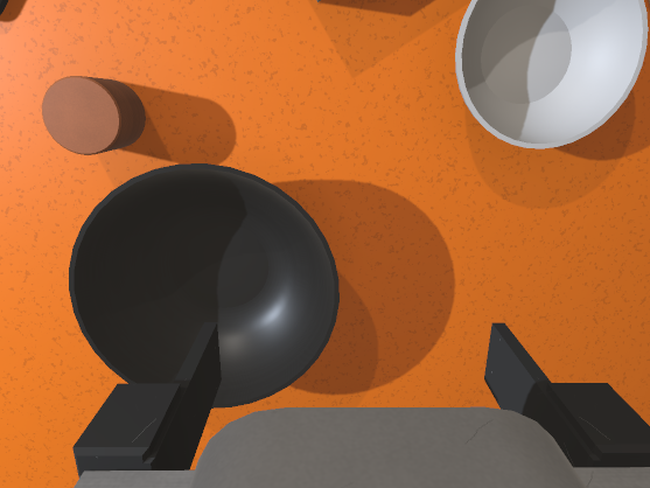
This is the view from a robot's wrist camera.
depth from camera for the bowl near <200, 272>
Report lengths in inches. Looking through the camera, the bowl near <200, 272> is about 12.3in away.
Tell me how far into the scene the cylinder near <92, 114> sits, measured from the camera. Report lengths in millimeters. The cylinder near <92, 114> appears at a camera distance of 243mm.
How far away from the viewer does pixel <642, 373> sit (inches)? Pixel <642, 373> is at a depth of 14.1in.
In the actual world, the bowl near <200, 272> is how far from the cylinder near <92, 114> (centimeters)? Straight-line distance, the bowl near <200, 272> to the cylinder near <92, 114>: 12.2cm.
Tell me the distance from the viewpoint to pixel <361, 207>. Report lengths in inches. From the lens, pixel <361, 207> is about 12.0in away.
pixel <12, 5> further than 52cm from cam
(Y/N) N.
